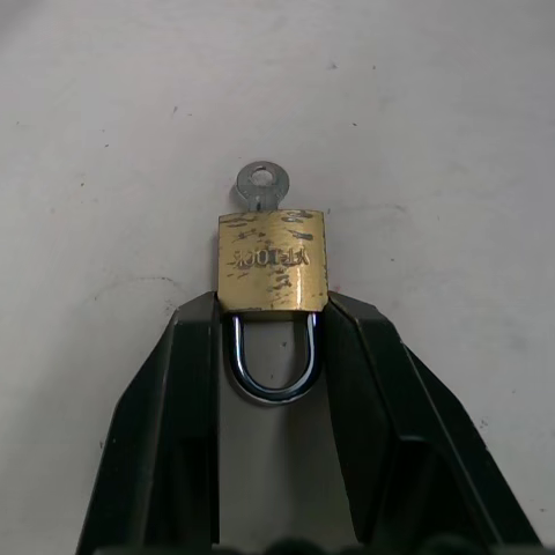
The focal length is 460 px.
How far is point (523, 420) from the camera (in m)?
0.092
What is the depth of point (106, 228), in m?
0.116
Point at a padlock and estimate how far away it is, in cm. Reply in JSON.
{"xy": [271, 248], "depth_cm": 9.3}
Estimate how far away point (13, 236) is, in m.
0.117
